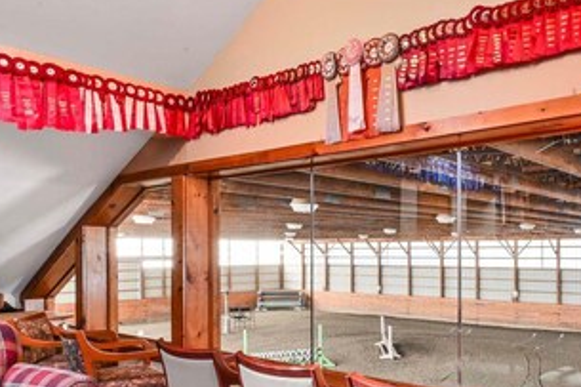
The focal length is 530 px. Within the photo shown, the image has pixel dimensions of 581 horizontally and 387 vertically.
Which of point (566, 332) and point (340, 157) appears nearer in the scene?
point (340, 157)

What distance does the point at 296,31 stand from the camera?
12.2 feet

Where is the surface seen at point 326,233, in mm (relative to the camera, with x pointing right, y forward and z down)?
(647, 8759, 678)

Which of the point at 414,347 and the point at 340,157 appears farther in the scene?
the point at 414,347

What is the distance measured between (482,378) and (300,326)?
5.92 metres

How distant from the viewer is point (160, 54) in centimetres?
416

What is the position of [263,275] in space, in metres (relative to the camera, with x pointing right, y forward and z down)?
(-0.55, 12.90, 2.00)

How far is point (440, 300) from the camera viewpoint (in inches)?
455

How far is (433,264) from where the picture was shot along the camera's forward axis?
10660mm

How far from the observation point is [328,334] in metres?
11.6

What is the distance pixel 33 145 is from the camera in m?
4.47

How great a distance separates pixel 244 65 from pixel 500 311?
8.36 metres

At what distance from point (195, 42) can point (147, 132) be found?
101 cm

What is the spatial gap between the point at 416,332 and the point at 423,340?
711mm

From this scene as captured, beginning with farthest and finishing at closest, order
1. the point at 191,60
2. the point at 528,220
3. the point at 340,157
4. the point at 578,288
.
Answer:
the point at 578,288
the point at 528,220
the point at 191,60
the point at 340,157

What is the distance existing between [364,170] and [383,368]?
16.8 ft

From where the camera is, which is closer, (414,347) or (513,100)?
(513,100)

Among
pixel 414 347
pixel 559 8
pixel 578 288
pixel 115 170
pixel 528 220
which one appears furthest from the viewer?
pixel 414 347

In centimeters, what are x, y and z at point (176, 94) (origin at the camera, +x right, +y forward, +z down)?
(-81, 442, -73)

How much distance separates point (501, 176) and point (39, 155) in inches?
144

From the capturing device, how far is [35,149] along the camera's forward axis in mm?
4500

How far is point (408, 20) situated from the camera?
3.02m

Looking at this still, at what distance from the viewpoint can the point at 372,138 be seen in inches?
123
